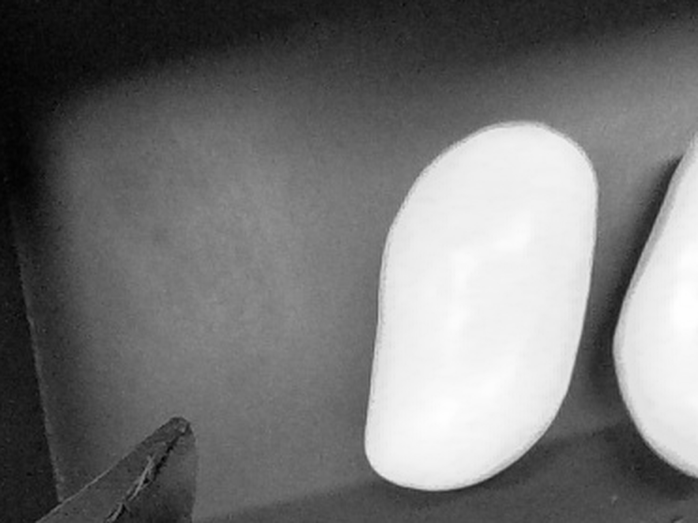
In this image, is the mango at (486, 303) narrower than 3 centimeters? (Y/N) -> N
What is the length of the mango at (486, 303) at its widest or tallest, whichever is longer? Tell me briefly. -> I'd say 9 centimeters.
